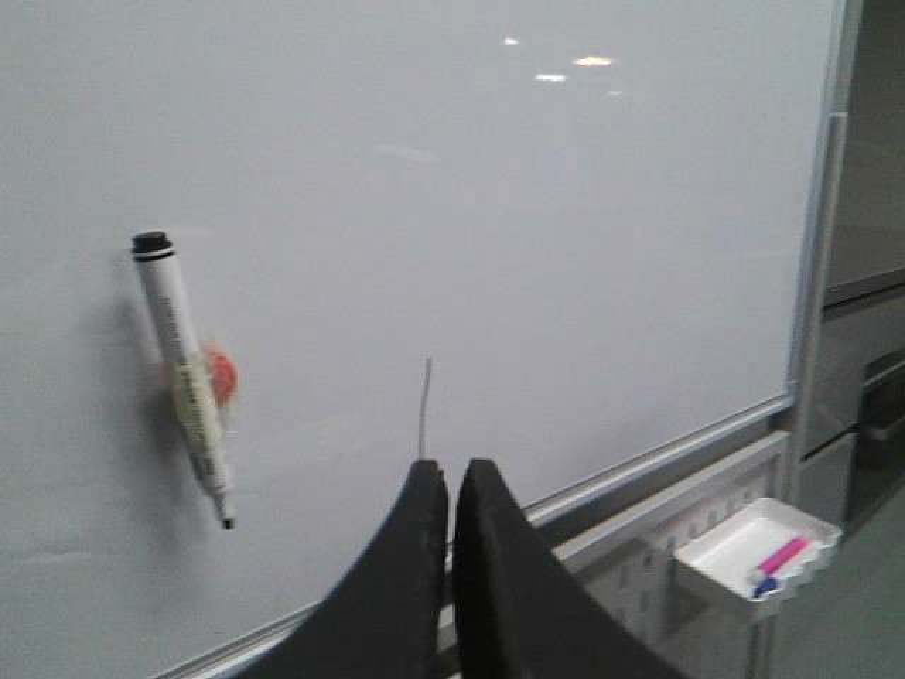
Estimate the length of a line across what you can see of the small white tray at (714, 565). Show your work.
Actual size ≈ 9.8 cm
Edge pixels: (726, 520), (794, 595)
Apparent size = √((794 - 726)² + (595 - 520)²) = 101 px
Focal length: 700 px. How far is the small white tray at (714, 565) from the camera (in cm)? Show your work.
Distance from the camera = focal length × actual size / apparent size = 700 × 9.8 / 101 = 67.9 cm
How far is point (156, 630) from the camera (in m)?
0.321
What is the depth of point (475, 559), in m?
0.085
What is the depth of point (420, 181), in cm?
37.7
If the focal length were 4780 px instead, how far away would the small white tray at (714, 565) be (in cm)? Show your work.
Distance from the camera = focal length × actual size / apparent size = 4780 × 9.8 / 101 = 463.8 cm
